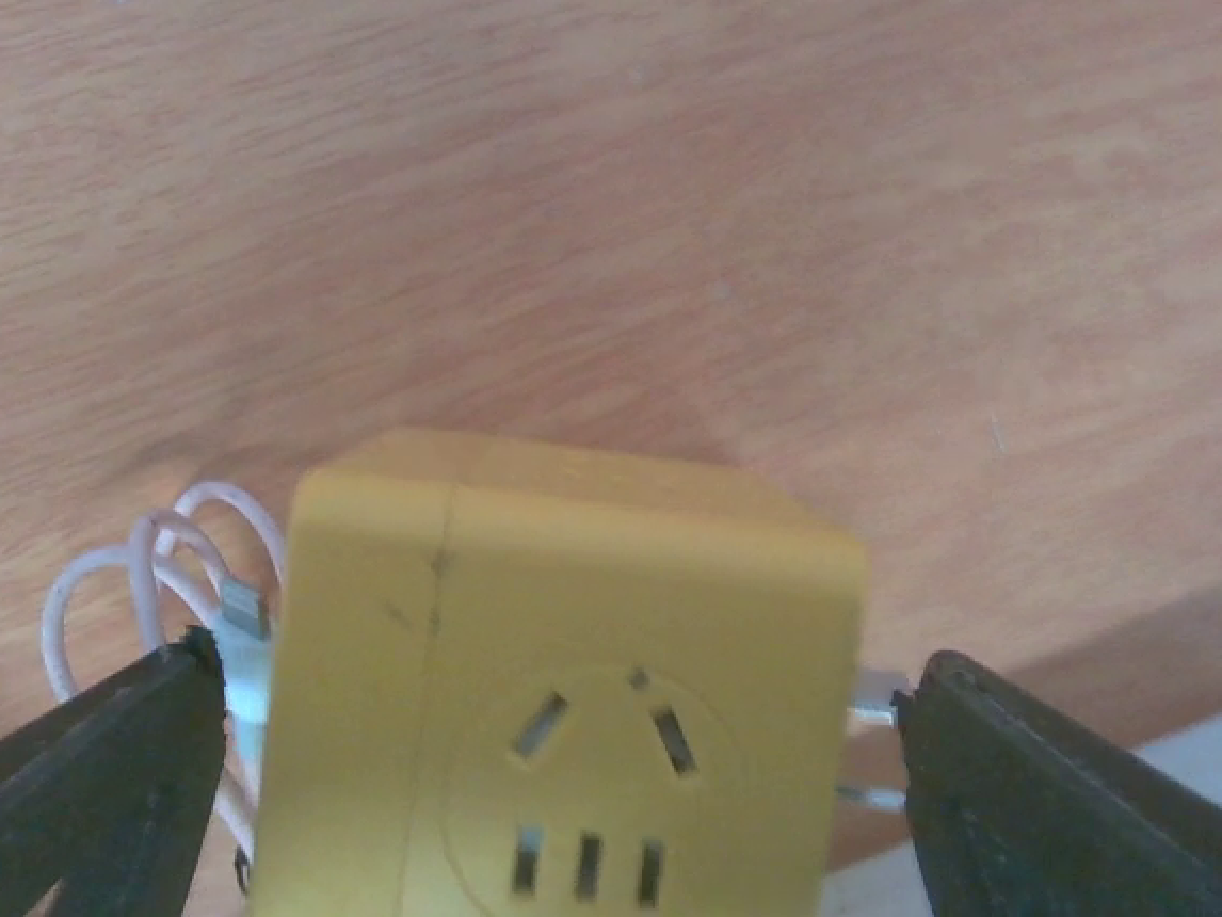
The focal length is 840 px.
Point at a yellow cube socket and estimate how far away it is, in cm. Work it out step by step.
Position in the image: (561, 683)
Endpoints: (275, 666), (843, 727)
Apparent span = √((843 - 275)² + (727 - 666)²) = 571 px
True span ≈ 5.7 cm
Distance = focal length · true span / apparent span = 840 · 5.7 / 571 = 8.4 cm
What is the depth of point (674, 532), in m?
0.083
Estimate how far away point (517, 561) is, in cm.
8.3
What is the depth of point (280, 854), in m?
0.083
